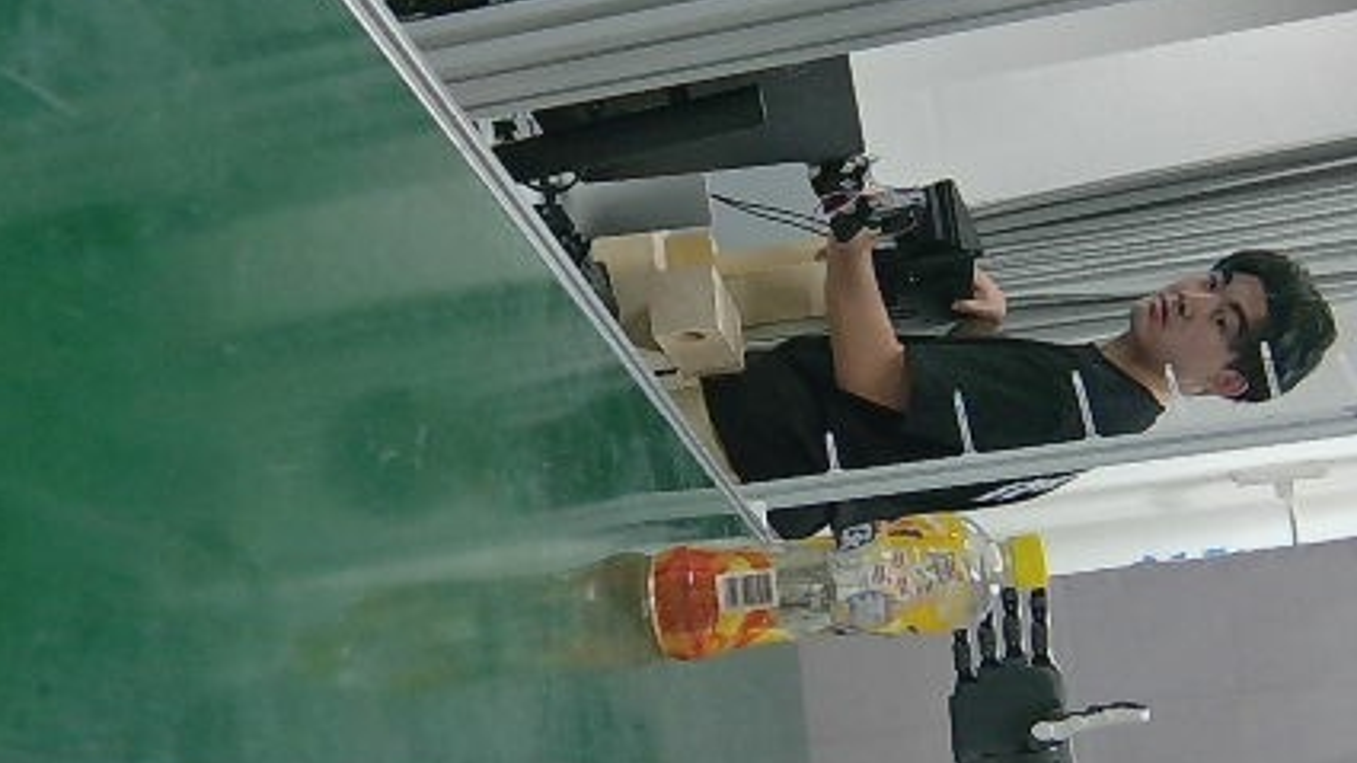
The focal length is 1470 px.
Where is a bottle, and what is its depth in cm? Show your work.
Pixel: (767, 595)
Edges: (820, 538), (829, 633)
Size in pixels = √((829 - 820)² + (633 - 538)²) = 95 px
Physical size ≈ 6.0 cm
Distance = focal length × physical size / size in pixels = 1470 × 6.0 / 95 = 92.8 cm
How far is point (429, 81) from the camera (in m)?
0.536
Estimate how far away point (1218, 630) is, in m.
1.712
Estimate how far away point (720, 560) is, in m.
0.883
